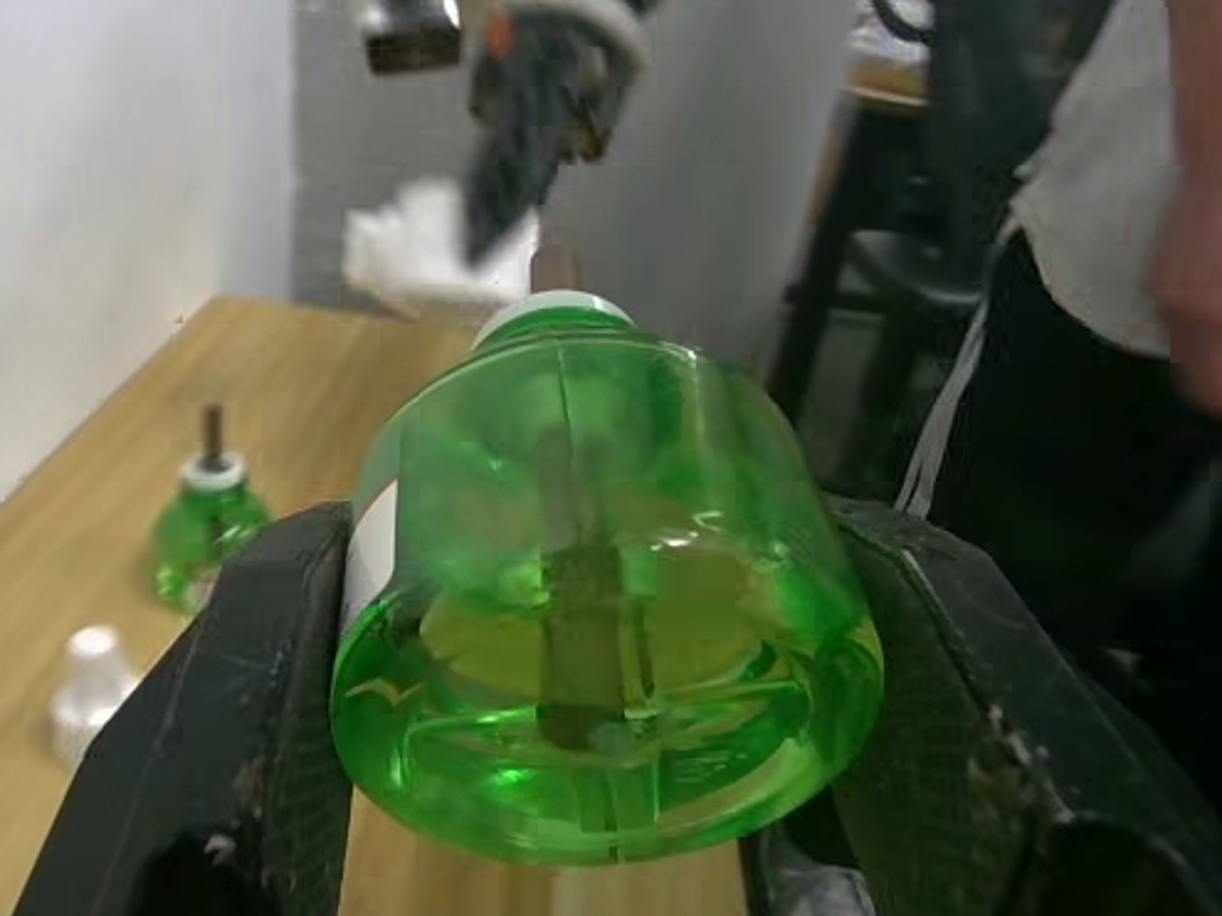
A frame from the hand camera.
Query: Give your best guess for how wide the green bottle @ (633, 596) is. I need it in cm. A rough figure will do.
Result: 4
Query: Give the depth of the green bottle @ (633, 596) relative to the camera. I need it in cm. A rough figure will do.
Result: 7
